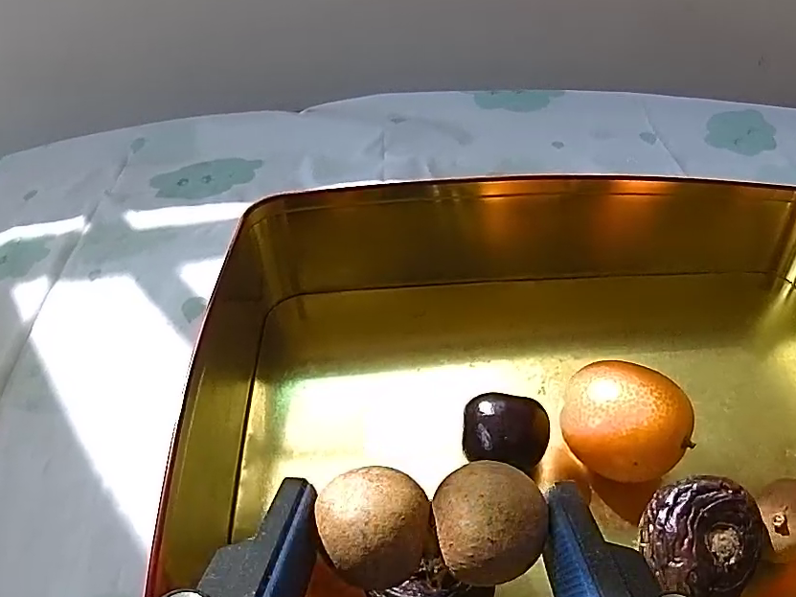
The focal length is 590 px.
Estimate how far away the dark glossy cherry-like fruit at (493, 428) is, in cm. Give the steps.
Actual size ≈ 2.6 cm
Opposite edges: (463, 421), (548, 441)
Apparent size = √((548 - 463)² + (441 - 421)²) = 87 px
Depth = focal length × actual size / apparent size = 590 × 2.6 / 87 = 17.6 cm
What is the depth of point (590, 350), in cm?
21.3
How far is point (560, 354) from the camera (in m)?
0.212
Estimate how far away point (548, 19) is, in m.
0.448
